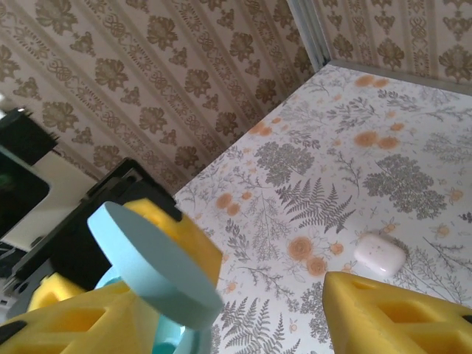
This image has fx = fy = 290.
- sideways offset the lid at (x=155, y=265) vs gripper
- Left: 2.4 centimetres
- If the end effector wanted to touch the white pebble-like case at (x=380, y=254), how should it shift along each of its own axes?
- Right: 18.4 centimetres, down: 17.5 centimetres, forward: 22.1 centimetres
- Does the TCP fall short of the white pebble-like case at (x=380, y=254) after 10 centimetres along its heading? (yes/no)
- Yes
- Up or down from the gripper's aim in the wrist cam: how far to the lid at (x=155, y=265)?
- Up: 1.7 centimetres
